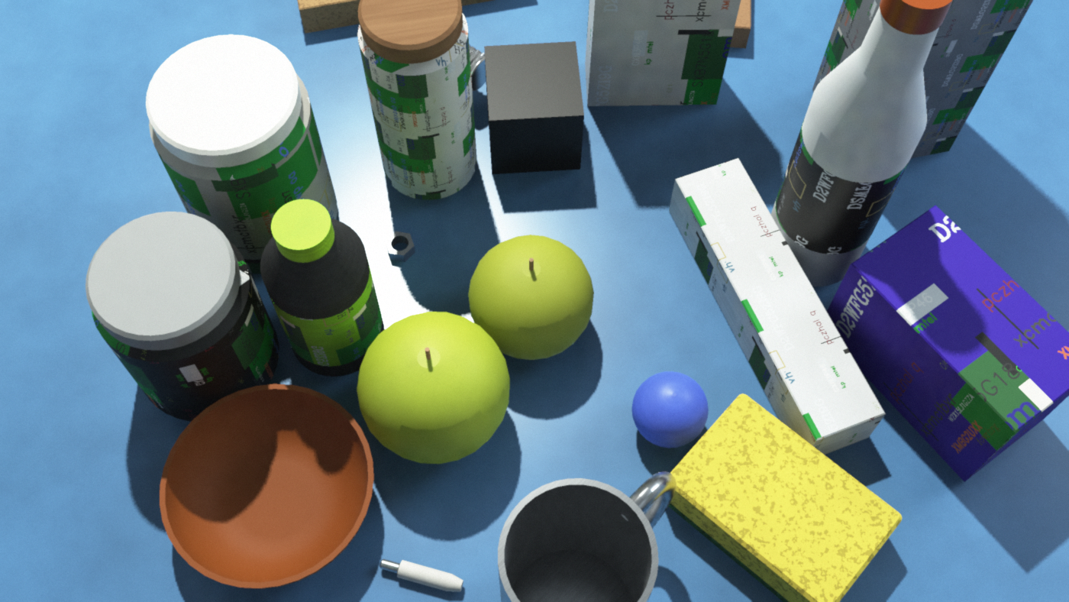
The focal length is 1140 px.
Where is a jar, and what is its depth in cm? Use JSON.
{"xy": [420, 93], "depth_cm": 63.2}
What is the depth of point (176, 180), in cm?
63.1
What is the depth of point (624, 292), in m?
0.703
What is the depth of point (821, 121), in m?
0.590
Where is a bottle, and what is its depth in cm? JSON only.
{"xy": [857, 140], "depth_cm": 57.9}
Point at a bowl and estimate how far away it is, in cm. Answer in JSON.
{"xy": [266, 486], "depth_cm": 64.0}
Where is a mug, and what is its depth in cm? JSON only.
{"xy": [583, 542], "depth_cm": 60.9}
